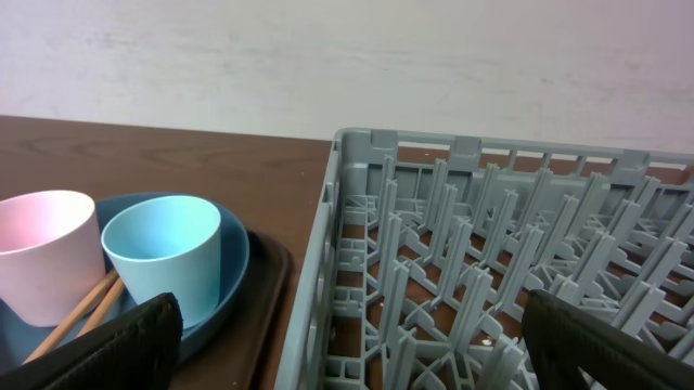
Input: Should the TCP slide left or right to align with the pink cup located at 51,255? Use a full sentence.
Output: The lateral correction needed for the pink cup located at 51,255 is to the left.
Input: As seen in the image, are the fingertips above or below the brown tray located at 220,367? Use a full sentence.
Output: The fingertips appear above the brown tray located at 220,367 in the image.
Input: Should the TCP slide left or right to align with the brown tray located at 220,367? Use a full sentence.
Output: The lateral correction needed for the brown tray located at 220,367 is to the left.
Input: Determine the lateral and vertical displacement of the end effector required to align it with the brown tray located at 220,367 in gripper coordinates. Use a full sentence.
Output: In the end effector's frame, pointing the fingers straight at the brown tray located at 220,367 calls for a shift of 8.7 cm left and 14.3 cm down.
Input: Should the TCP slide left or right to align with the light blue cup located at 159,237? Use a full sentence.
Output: The lateral correction needed for the light blue cup located at 159,237 is to the left.
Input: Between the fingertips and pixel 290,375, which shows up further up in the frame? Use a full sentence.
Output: The fingertips are further up in the frame.
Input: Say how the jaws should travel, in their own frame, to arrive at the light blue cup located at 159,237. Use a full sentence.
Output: The TCP reaches the light blue cup located at 159,237 after a tool-frame translation of 14.7 cm left, 7.6 cm down and 16.6 cm forward.
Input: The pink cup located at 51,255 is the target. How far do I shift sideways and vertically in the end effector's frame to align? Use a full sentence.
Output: Aligning the claw with the pink cup located at 51,255 in the gripper's frame takes 19.1 cm left and 6.0 cm down.
